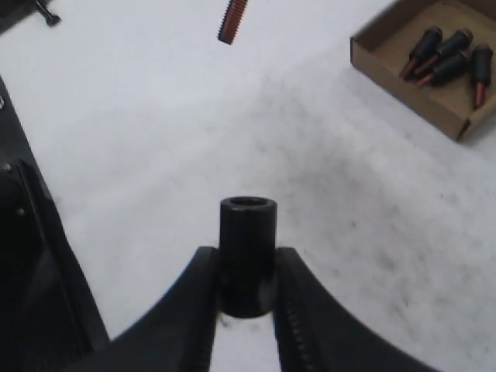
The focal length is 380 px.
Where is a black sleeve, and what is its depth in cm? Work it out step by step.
Position in the image: (248, 246)
Edge pixels: (246, 318), (248, 196)
Apparent size = √((248 − 246)² + (318 − 196)²) = 122 px
Actual size ≈ 3.7 cm
Distance from the camera = focal length × actual size ÷ apparent size = 380 × 3.7 ÷ 122 = 11.5 cm
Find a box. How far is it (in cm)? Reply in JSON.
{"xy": [371, 47], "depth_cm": 43.8}
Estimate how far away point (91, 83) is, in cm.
53.2
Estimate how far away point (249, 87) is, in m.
0.466
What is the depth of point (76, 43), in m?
0.577
